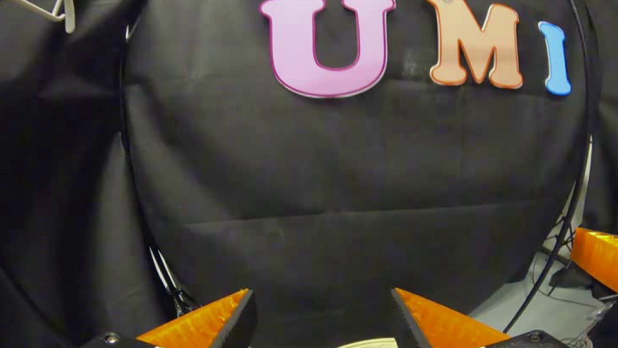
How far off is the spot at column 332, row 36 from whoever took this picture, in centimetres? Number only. 50.0
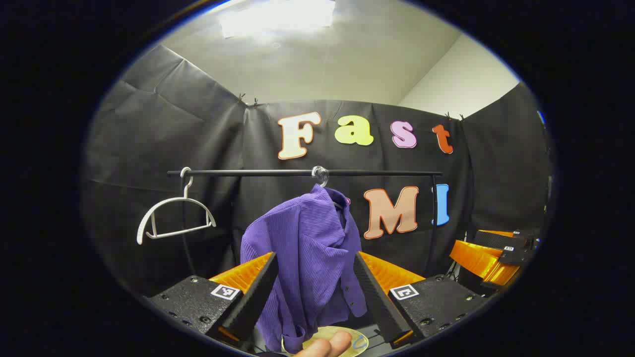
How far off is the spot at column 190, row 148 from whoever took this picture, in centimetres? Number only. 48.1
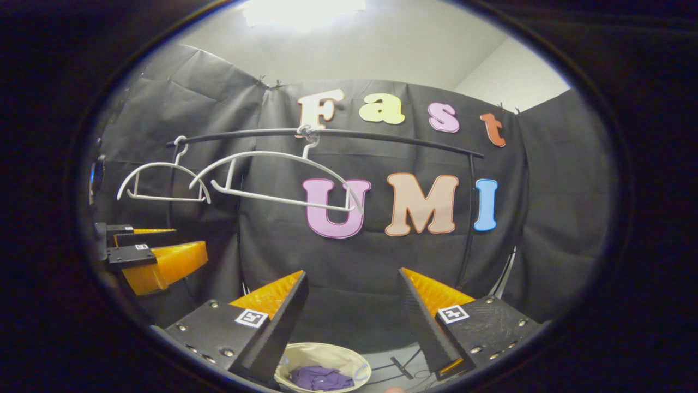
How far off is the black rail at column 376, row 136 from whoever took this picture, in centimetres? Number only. 37.1
